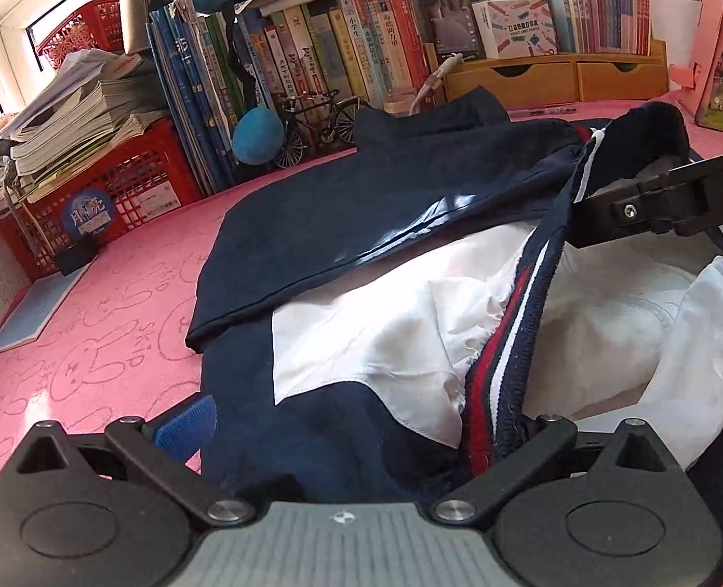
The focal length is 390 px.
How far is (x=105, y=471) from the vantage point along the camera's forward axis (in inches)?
2.91

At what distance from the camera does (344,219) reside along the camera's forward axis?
0.292 m

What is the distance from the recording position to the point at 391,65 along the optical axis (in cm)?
49.8

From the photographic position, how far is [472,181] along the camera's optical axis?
12.12 inches

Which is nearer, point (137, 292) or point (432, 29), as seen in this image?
point (137, 292)

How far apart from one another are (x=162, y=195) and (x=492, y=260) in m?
0.461

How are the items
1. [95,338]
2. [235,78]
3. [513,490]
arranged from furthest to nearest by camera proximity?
1. [235,78]
2. [95,338]
3. [513,490]

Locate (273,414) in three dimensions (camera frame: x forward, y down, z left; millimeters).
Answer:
(177, 58, 42)

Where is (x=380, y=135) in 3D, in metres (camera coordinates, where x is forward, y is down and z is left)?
(0.403, -0.174, -0.023)

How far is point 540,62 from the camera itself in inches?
18.85

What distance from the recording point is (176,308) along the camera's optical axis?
30.6 centimetres

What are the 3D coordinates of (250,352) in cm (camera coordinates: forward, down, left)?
(22.1, 3.5, 6.5)

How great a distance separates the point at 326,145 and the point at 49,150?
1.326ft

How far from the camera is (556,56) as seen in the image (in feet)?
1.550

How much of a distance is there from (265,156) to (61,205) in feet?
1.108

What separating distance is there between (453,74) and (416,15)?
4.42 inches

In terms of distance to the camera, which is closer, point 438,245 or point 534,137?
point 438,245

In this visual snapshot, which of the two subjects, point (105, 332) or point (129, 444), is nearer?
point (129, 444)

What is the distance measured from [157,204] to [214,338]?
1.162 feet

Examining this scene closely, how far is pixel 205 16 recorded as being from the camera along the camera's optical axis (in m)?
0.393

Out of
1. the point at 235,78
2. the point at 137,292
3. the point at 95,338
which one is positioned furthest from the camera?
the point at 235,78

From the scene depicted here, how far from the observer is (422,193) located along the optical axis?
28.7 centimetres

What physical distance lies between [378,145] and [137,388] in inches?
12.77
